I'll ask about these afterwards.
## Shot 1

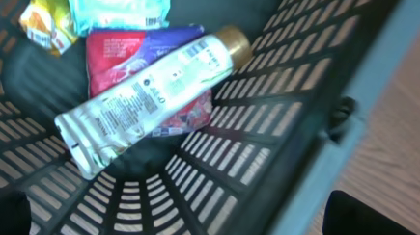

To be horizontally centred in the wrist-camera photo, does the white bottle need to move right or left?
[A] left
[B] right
B
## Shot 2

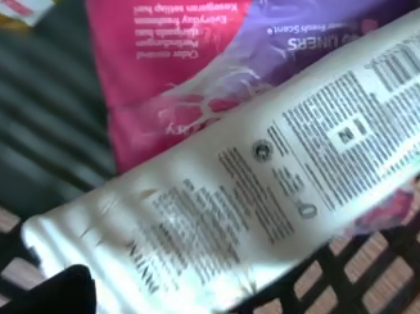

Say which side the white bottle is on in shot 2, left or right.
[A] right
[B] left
A
